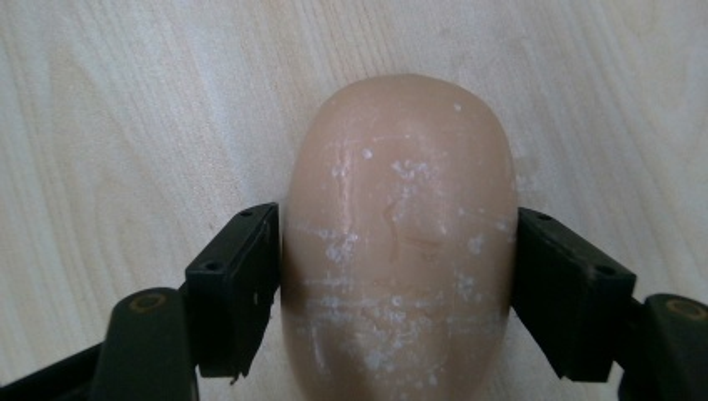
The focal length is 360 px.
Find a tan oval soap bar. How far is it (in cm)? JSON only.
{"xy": [399, 238], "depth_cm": 6.9}
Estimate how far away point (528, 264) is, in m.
0.079
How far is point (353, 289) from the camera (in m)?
0.070
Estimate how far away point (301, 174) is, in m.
0.078
